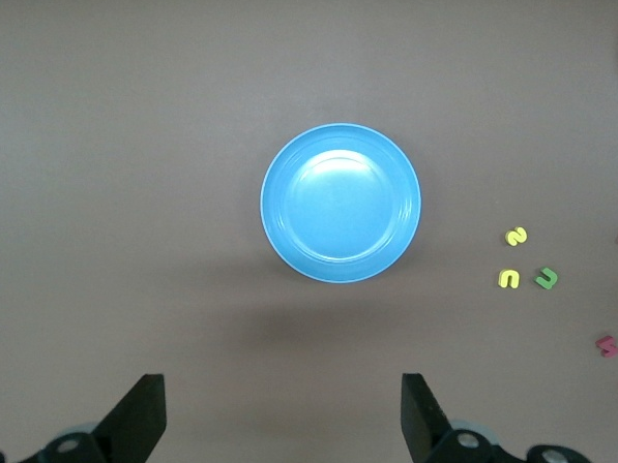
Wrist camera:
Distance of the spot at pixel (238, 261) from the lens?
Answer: 52.8 cm, roughly.
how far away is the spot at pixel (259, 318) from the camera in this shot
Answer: 53.8 cm, roughly.
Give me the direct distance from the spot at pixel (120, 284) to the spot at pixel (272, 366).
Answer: Straight line: 23.1 cm.
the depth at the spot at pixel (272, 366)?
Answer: Close to 54.5 cm.
